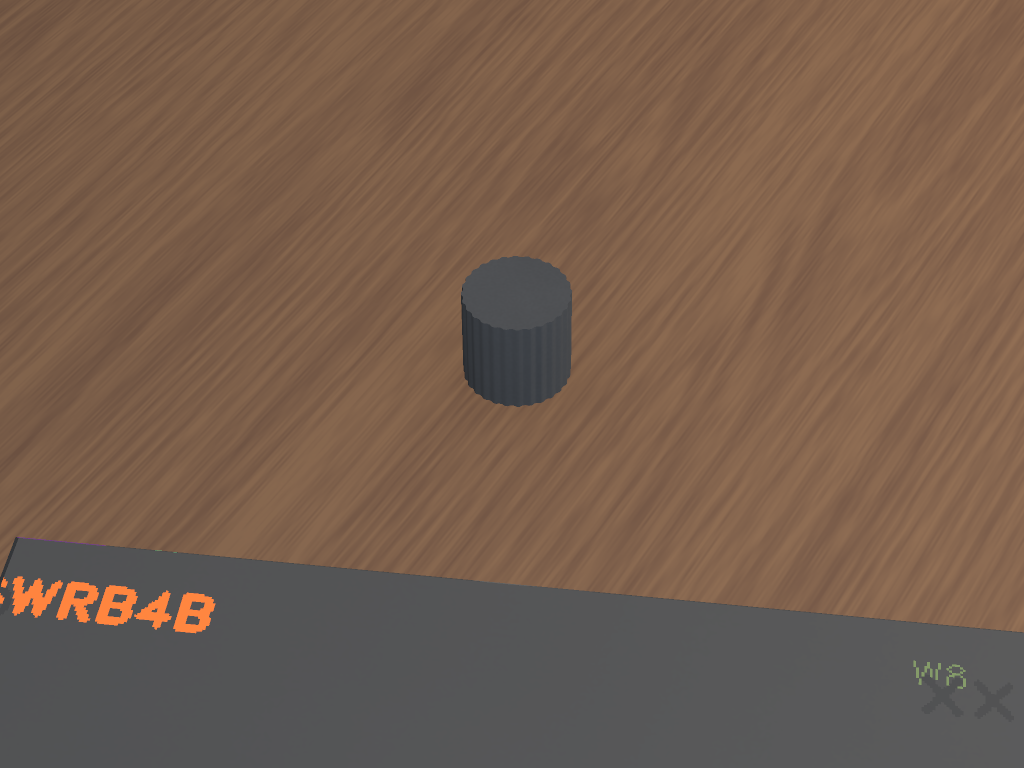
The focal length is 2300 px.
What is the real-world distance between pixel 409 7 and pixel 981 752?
1.411 ft

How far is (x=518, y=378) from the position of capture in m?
0.547

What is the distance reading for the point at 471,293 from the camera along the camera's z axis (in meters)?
0.545

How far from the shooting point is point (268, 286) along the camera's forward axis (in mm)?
585

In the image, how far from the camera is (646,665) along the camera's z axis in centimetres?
29.1

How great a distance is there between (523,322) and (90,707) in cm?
26.3

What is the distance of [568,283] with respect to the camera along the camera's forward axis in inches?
21.56

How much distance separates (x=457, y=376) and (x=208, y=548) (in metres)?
0.079

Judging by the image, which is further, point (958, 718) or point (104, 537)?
point (104, 537)

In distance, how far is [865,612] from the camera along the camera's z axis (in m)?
0.507

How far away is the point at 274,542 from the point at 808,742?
0.258m

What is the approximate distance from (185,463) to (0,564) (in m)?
0.050

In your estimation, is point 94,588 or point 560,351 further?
point 560,351

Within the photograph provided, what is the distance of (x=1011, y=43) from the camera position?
657 millimetres

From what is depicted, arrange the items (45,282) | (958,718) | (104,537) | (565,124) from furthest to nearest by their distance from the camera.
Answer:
(565,124) > (45,282) > (104,537) > (958,718)

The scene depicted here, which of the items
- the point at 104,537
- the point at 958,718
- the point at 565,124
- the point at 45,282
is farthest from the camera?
the point at 565,124

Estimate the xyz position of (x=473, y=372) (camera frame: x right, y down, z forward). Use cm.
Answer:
(-0.9, -0.3, 55.4)

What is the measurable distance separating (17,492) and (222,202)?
0.111m

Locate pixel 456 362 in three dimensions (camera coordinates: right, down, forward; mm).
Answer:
(-14, -5, 565)

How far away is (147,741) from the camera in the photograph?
283 mm

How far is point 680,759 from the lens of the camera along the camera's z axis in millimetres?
280

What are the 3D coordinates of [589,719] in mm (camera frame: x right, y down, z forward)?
(10, 42, 285)
